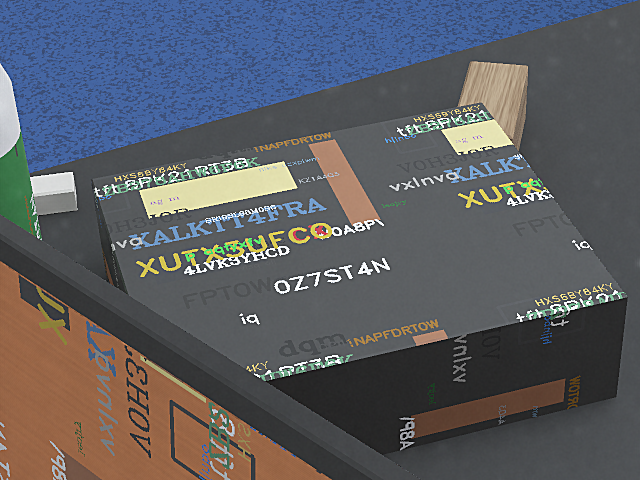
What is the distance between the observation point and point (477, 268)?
0.66m

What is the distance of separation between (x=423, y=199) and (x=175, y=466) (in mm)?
330

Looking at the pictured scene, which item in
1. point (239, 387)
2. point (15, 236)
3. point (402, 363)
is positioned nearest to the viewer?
point (239, 387)

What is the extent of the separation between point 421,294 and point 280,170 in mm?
119

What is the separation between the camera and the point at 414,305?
640mm

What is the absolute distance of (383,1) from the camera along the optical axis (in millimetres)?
2812

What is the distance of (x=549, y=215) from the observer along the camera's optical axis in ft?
2.26

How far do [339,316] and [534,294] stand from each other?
0.09m

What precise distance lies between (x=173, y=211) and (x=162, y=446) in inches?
12.43

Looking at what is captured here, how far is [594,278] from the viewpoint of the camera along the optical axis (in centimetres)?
65.0

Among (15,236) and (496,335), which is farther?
(496,335)

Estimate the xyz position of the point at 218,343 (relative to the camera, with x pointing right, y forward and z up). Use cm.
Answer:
(-4.3, 62.5, -4.4)

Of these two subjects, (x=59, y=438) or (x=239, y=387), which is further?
(x=59, y=438)

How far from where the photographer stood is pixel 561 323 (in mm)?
638

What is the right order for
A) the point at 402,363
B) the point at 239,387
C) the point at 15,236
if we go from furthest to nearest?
1. the point at 402,363
2. the point at 15,236
3. the point at 239,387

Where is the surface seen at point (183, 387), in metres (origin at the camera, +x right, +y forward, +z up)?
(-0.035, 0.378, -0.038)

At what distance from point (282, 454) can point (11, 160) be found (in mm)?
337

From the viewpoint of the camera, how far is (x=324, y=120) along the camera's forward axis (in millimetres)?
877

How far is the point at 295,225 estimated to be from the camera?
2.266 ft

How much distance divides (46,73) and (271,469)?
7.737 feet

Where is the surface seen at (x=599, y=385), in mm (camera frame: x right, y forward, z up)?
(128, 668, -66)

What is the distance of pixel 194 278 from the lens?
2.170 ft

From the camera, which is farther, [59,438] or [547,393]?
[547,393]
